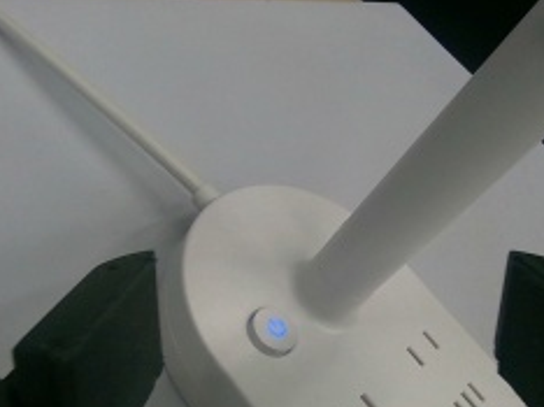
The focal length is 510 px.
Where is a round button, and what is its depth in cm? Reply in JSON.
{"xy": [270, 326], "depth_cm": 15.4}
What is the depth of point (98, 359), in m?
0.071
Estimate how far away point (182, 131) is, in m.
0.240
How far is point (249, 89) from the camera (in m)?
0.287
